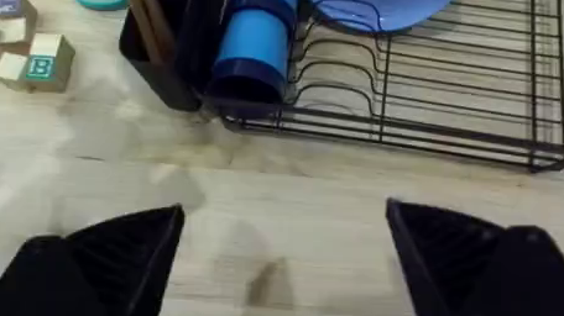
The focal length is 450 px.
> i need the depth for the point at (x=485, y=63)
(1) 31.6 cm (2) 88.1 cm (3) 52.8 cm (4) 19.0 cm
(3)
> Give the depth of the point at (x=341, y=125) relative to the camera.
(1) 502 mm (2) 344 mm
(1)
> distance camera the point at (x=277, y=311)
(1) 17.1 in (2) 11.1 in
(1)
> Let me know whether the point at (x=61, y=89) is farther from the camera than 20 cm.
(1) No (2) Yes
(2)
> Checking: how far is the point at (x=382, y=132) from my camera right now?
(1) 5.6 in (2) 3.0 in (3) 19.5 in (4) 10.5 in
(3)
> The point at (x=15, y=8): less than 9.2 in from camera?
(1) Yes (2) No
(2)
